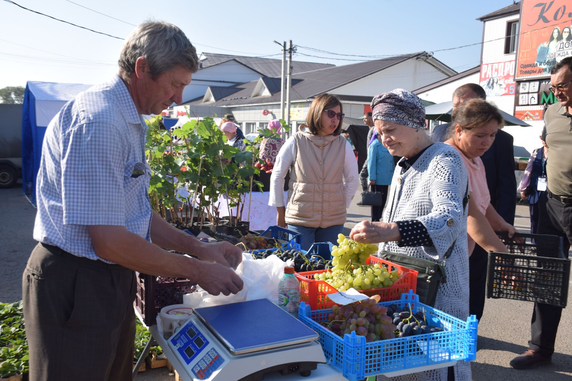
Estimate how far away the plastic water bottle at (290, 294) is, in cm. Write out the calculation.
Endpoints: (288, 266), (289, 313)
Physical span ≈ 18.8 cm
Span in the image = sqrt((289 - 288)^2 + (313 - 266)^2) = 47 px
Focal length ≈ 450 px
Depth = focal length * physical span / span in the image = 450 * 18.8 / 47 = 180.0 cm
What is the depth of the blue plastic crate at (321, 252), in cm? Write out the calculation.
Endpoints: (307, 250), (331, 250)
Physical span ≈ 14.0 cm
Span in the image = 331 - 307 = 24 px
Depth = focal length * physical span / span in the image = 450 * 14.0 / 24 = 262.5 cm
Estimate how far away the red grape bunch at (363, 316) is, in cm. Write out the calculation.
Endpoints: (324, 326), (388, 316)
Physical span ≈ 23.3 cm
Span in the image = sqrt((388 - 324)^2 + (326 - 316)^2) = 65 px
Depth = focal length * physical span / span in the image = 450 * 23.3 / 65 = 161.3 cm
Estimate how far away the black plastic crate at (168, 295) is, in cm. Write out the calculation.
Endpoints: (136, 290), (196, 290)
Physical span ≈ 25.9 cm
Span in the image = 196 - 136 = 60 px
Depth = focal length * physical span / span in the image = 450 * 25.9 / 60 = 194.2 cm
